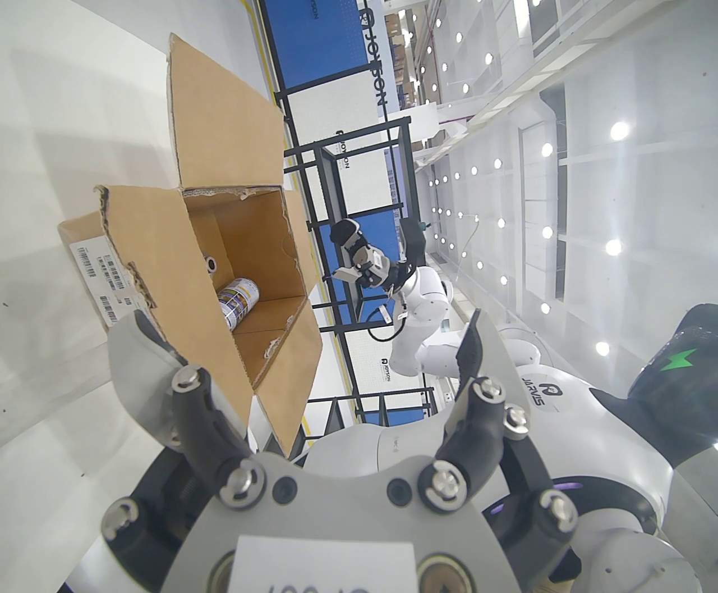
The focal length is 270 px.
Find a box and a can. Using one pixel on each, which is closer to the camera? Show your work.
Box: at (224, 140), depth: about 28.4 cm
Can: at (238, 297), depth: about 47.9 cm
Depths: 28.4 < 47.9
Closer to the camera: box
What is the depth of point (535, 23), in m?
3.32
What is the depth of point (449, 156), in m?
6.04
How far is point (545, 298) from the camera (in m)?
4.64
